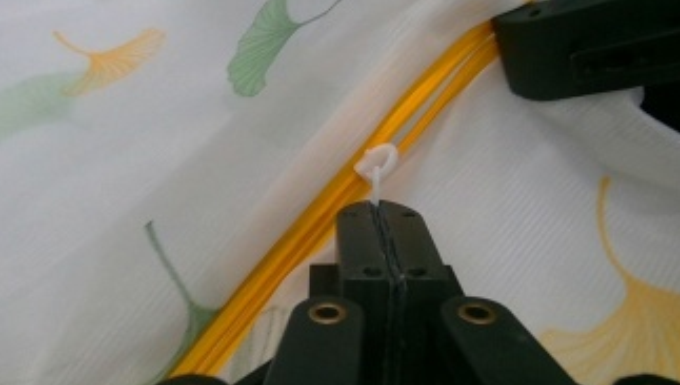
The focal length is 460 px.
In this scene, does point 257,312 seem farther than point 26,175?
No

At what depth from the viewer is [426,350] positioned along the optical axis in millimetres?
76

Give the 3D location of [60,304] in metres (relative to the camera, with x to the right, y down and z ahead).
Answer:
(-0.087, 0.035, 0.137)

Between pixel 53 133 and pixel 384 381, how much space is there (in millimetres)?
169

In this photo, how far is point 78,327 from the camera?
0.13 metres

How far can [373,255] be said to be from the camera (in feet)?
0.28

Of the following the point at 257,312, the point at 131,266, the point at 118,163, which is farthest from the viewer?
the point at 118,163

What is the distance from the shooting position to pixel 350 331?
65 millimetres

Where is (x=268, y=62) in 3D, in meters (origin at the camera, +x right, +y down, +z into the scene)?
(-0.035, -0.063, 0.223)

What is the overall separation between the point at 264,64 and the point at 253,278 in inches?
5.51

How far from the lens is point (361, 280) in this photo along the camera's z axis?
77 millimetres

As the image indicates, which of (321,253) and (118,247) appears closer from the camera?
(321,253)

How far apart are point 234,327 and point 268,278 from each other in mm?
14

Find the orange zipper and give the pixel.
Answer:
[304,240]

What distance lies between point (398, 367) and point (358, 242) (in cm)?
2.4

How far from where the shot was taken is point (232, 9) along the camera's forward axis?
0.821 ft

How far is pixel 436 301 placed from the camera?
0.251ft

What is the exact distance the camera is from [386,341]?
7.7 centimetres
